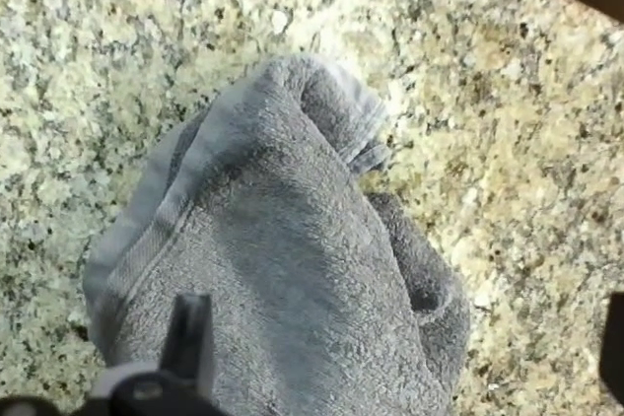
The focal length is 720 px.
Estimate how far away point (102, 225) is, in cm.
46.5
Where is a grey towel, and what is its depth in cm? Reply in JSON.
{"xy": [248, 227], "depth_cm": 41.5}
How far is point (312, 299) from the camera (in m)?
0.397
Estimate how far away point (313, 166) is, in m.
0.394
